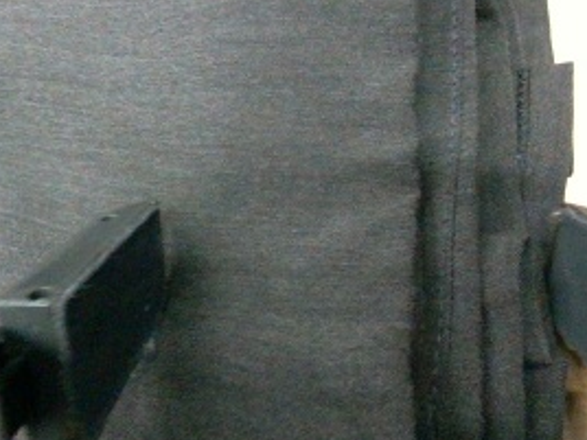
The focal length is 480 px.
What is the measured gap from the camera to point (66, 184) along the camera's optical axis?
0.097 metres

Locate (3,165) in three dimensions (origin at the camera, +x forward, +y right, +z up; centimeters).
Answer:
(10.3, -6.2, 1.2)

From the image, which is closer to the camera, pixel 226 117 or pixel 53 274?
pixel 53 274

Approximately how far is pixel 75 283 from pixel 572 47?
0.451 ft

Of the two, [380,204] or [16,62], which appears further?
[16,62]

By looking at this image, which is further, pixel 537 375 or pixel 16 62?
pixel 16 62

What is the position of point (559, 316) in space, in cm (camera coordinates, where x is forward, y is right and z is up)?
(8.2, 4.7, -1.7)

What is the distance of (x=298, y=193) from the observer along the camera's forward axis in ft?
0.285

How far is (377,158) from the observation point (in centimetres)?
8.3

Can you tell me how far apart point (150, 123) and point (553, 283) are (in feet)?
0.263

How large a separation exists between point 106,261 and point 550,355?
0.073m

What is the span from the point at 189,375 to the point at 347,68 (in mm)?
61

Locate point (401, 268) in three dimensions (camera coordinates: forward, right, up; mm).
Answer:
(80, 18, -8)

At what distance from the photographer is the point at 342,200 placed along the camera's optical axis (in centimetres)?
8.4

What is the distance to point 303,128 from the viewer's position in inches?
3.47

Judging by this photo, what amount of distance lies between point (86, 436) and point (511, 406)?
6.8cm

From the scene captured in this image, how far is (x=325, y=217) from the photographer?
85mm

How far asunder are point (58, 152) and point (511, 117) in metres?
0.092

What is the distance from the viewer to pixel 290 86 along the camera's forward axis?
91 millimetres

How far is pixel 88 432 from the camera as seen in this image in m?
0.066

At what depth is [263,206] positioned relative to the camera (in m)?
0.089
